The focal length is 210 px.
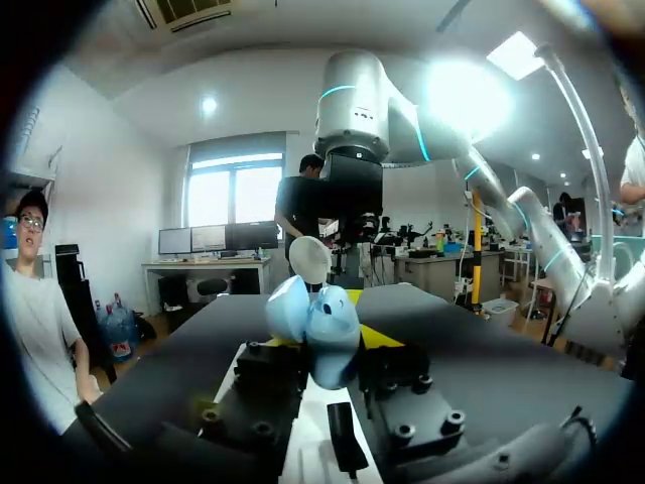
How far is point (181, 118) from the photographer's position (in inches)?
70.03

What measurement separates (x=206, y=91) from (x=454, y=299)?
3130 millimetres

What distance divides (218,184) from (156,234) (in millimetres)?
1170

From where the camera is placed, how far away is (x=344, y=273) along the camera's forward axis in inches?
8.51

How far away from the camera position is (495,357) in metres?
0.214

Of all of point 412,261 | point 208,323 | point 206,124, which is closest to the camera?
point 208,323

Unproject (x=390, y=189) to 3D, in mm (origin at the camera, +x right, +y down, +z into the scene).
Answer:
(819, -804, 2816)

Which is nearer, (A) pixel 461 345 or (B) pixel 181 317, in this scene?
(A) pixel 461 345

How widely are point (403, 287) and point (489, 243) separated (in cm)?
166.9

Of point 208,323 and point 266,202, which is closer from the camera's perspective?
point 208,323

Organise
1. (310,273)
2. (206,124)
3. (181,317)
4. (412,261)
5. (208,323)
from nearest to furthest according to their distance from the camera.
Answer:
(208,323)
(310,273)
(412,261)
(181,317)
(206,124)

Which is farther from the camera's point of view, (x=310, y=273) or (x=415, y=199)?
(x=415, y=199)

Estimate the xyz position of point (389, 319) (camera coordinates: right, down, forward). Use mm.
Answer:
(126, 159, 435)

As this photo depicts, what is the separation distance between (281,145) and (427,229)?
240.2 centimetres

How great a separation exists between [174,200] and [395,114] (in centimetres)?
328.2

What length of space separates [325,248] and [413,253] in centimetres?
80.5

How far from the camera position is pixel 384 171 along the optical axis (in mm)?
2801

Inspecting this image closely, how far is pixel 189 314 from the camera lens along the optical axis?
2.005 m

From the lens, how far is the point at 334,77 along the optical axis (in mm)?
222

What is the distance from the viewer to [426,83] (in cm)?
155.8

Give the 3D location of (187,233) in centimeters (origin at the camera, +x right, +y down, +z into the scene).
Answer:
(-179.3, -16.3, 220.2)

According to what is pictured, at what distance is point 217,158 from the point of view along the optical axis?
8.383 ft

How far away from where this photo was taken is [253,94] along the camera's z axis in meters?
1.756
